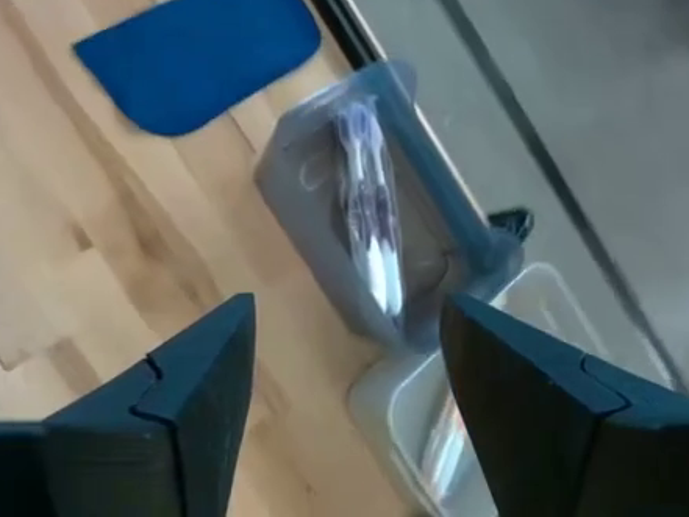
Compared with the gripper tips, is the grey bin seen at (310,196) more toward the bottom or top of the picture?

Top

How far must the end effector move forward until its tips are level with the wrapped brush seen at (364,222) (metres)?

Approximately 0.289 metres

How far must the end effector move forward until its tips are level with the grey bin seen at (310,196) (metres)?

Approximately 0.307 metres

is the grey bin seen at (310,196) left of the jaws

Yep

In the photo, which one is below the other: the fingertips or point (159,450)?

Point (159,450)

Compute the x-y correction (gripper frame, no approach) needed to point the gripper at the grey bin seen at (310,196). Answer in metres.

Left by 0.012 metres, then down by 0.064 metres

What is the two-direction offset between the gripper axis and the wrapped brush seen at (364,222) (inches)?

Right by 1.2 inches, then down by 3.2 inches

